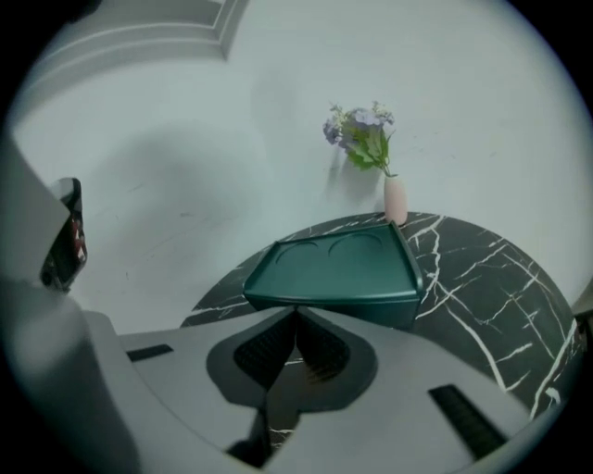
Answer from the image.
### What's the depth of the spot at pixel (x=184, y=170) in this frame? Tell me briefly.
I'd say 0.341 m.

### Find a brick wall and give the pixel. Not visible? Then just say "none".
none

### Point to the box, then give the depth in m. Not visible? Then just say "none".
(x=339, y=268), 0.184 m

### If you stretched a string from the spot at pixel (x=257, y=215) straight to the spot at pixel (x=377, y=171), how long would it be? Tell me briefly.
I'd say 0.459 m.

